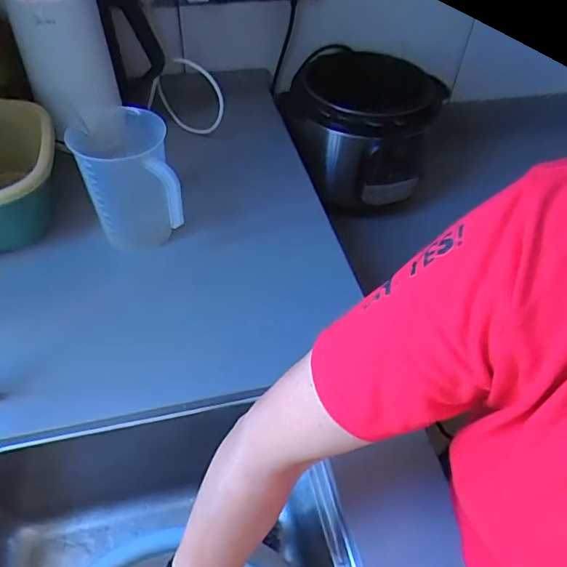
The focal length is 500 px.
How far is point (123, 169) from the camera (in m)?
0.61
